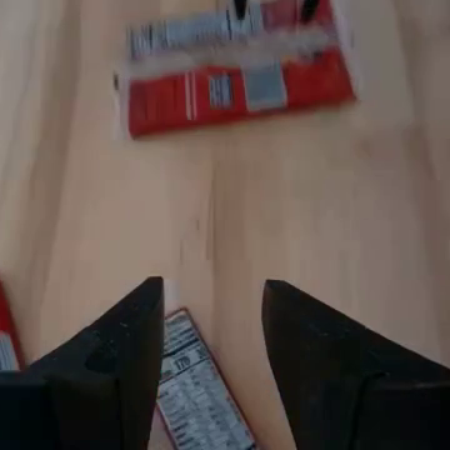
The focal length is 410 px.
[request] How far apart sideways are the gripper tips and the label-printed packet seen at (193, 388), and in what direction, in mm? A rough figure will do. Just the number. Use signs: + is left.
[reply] 5
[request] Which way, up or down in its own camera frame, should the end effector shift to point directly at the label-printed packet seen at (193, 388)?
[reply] down
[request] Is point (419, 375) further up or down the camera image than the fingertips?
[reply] down
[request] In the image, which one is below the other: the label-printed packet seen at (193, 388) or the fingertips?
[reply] the label-printed packet seen at (193, 388)
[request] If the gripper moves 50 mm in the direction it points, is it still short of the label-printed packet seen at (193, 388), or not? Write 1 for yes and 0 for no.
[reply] 1
